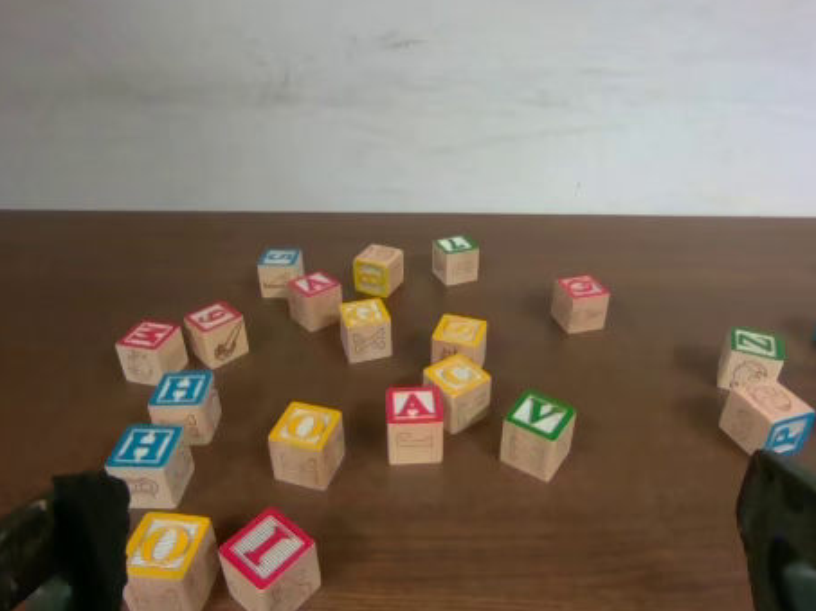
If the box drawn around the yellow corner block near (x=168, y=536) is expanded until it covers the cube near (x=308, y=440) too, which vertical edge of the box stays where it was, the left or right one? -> Left.
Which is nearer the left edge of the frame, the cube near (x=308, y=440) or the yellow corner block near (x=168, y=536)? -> The yellow corner block.
